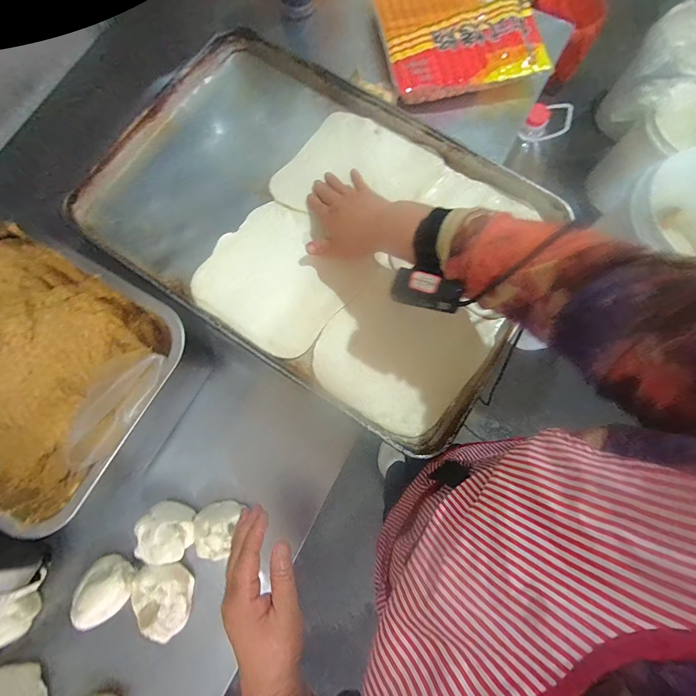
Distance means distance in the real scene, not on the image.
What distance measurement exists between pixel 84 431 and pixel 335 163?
1.495ft

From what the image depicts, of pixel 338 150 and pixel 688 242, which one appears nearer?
pixel 338 150

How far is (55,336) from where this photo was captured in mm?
390

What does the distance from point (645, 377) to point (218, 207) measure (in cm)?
51.3

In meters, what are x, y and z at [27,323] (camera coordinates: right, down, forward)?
(-0.369, -0.028, 0.374)

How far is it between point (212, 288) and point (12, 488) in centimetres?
30.5

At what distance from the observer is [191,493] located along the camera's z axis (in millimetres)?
468

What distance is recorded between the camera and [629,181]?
4.135 ft

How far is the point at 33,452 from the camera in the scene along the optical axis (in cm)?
39.5

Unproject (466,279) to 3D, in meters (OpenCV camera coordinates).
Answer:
(0.114, -0.066, 0.313)

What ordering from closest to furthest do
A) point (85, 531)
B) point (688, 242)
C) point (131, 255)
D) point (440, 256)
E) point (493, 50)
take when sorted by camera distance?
point (440, 256) → point (131, 255) → point (85, 531) → point (493, 50) → point (688, 242)

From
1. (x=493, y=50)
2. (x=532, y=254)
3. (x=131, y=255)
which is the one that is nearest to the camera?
(x=532, y=254)

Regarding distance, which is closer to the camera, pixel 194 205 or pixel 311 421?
pixel 194 205

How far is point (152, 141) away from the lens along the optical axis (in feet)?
1.591

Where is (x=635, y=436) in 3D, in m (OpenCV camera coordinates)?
(0.170, 0.052, 0.192)

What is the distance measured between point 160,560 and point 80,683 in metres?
0.213

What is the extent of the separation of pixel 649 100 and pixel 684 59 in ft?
0.812

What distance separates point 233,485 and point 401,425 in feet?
0.869

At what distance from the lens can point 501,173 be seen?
458mm

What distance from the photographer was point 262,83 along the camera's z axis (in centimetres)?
50.8

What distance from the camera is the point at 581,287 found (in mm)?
247

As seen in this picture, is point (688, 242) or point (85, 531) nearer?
point (85, 531)

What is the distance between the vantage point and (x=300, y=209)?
462 mm
